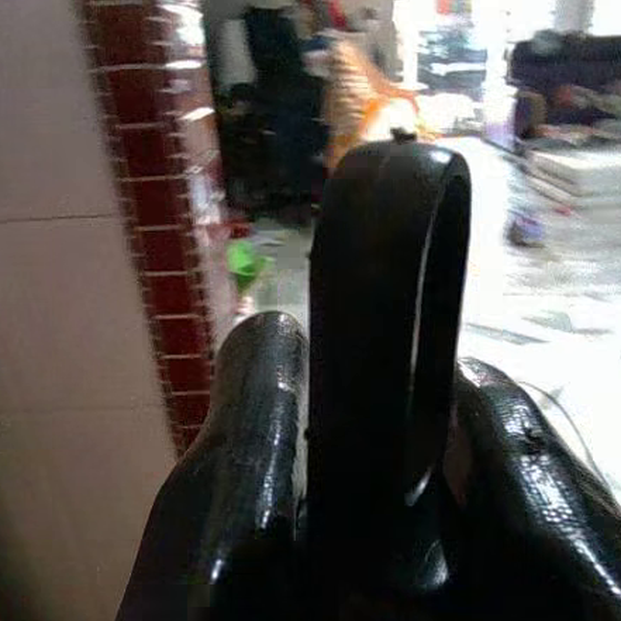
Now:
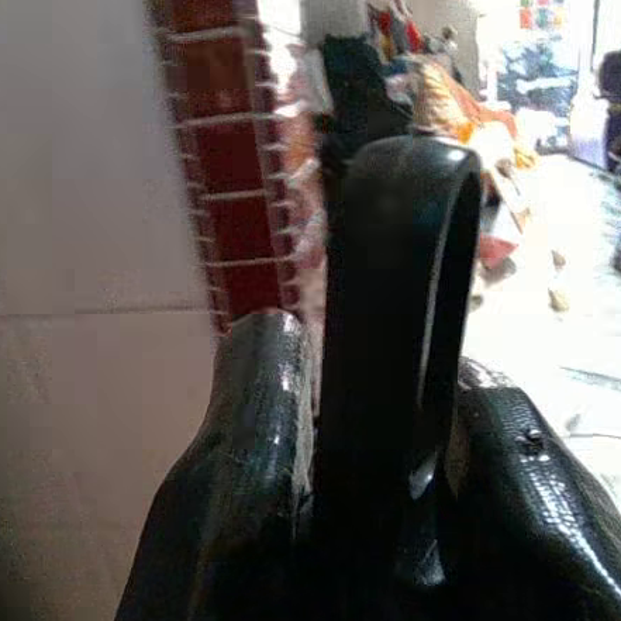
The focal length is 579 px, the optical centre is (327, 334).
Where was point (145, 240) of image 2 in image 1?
[70, 159]
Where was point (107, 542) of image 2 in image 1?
[37, 423]
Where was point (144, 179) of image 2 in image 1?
[69, 110]
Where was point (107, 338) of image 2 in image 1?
[38, 241]
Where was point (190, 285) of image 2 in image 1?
[106, 197]
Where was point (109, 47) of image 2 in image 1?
[40, 5]
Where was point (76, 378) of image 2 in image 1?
[12, 275]
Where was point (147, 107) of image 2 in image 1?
[71, 54]
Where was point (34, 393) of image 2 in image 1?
out of view
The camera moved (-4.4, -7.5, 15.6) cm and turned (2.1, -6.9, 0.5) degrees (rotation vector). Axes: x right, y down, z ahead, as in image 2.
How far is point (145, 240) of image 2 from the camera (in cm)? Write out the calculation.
Same point in image 1: (70, 159)
Lens distortion: small
Without the rotation = (70, 159) rotated by (-2.1, 6.9, -0.5) degrees = (150, 191)
Shift in y = 191 - 240 = -49 px
Pixels from centre = 191 - 334 = -143 px
Depth = (focal length * move down - pixels from centre * move ahead) / shift = (579 * (-7.5) - (-143) * 15.6) / (-49) = (-4342.5 - (-2230.8)) / (-49) = -2111.7 / (-49) = 43.1 cm
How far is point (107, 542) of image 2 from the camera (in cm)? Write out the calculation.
Same point in image 1: (37, 423)
Lens distortion: small
Without the rotation = (37, 423) rotated by (-2.1, 6.9, -0.5) degrees = (119, 442)
Shift in y = 442 - 542 = -100 px
Pixels from centre = 442 - 334 = 108 px
Depth = (focal length * move down - pixels from centre * move ahead) / shift = (579 * (-7.5) - 108 * 15.6) / (-100) = (-4342.5 - 1684.8) / (-100) = -6027.3 / (-100) = 60.3 cm
